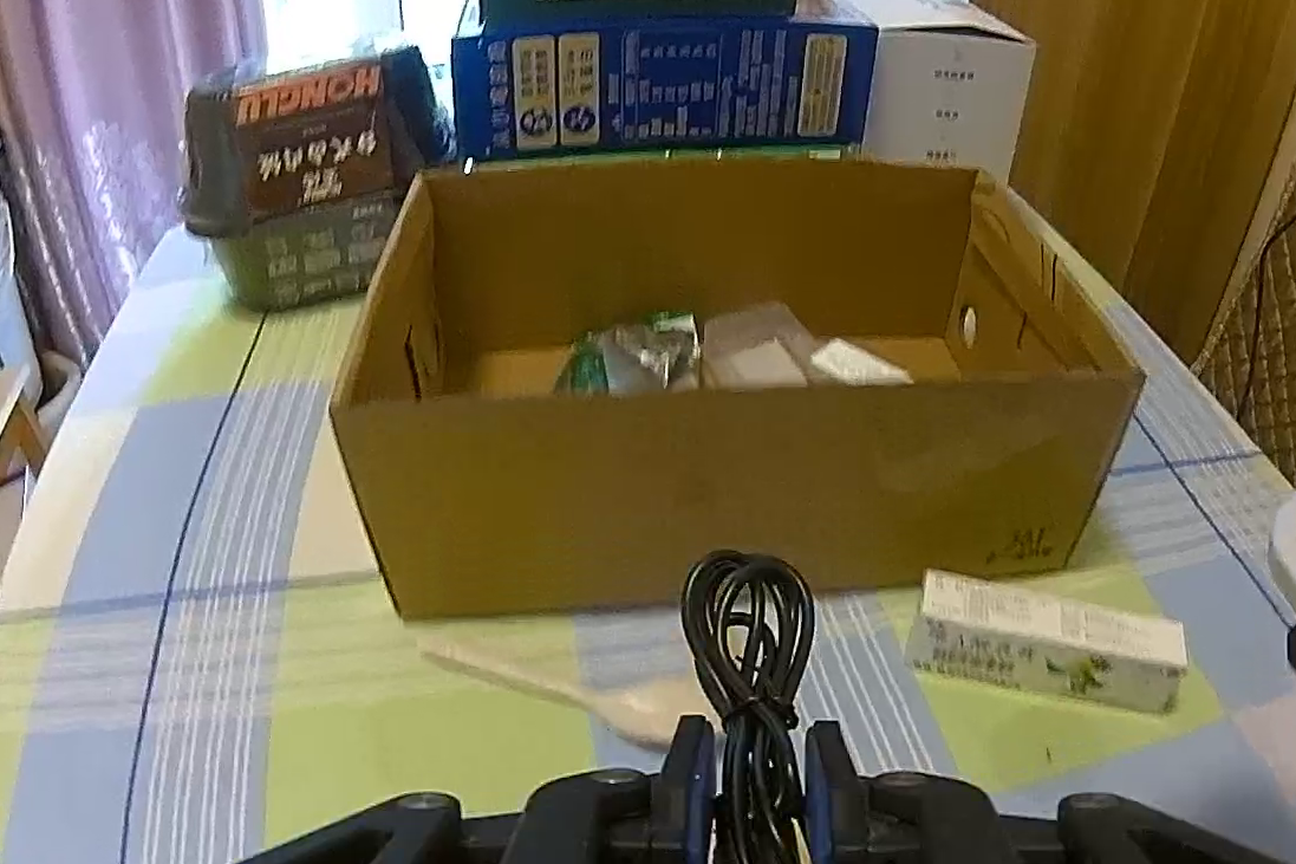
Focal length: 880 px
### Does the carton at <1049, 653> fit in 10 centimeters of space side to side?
yes

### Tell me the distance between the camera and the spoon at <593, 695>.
about 37 centimeters

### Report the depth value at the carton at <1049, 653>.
about 37 centimeters

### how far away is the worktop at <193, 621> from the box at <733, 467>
about 28 centimeters

